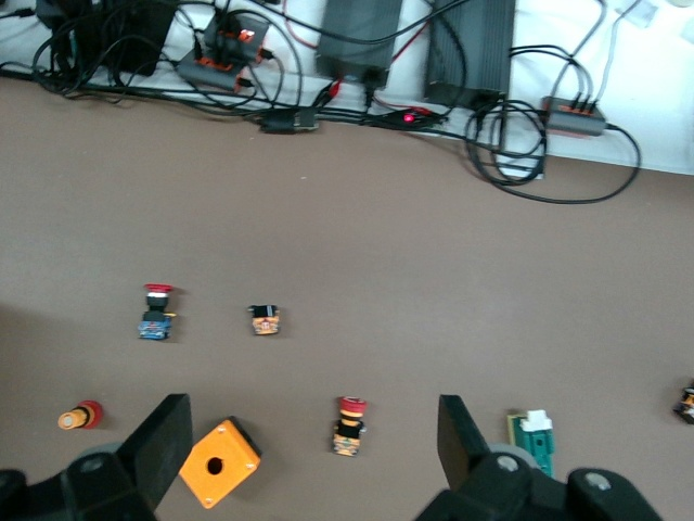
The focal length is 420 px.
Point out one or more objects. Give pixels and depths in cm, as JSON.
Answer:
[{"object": "orange box", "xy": [220, 465], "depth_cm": 53.5}]

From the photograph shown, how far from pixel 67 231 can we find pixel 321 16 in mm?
533

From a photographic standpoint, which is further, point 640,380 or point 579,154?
point 579,154

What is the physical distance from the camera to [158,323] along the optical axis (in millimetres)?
588

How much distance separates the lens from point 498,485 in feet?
0.32

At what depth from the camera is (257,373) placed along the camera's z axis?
610 mm

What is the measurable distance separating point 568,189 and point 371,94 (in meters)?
0.35

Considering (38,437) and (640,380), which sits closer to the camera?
(38,437)

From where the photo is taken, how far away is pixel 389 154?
0.67 m

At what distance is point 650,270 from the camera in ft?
2.19

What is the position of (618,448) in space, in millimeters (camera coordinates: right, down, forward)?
(400, 273, 620)

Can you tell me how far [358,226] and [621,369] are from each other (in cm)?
46.0

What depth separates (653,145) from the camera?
71.1 centimetres

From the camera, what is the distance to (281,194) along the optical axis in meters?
0.65

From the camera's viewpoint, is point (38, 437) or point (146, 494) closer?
point (146, 494)

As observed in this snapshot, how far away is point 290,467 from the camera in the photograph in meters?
0.59

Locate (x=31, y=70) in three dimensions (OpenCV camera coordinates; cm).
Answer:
(-50.1, -30.8, 65.7)

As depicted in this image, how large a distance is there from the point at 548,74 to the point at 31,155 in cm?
85.2
